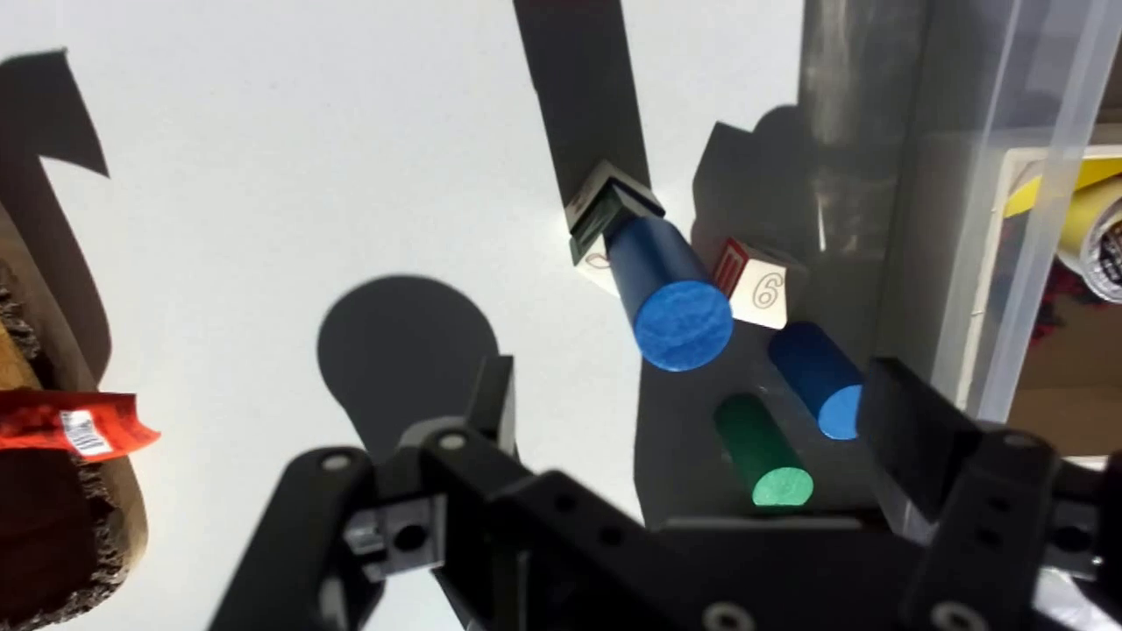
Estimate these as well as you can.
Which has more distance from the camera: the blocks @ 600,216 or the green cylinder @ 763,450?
the green cylinder
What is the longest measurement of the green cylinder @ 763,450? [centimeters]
6.5 cm
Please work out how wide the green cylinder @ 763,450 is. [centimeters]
3.0 cm
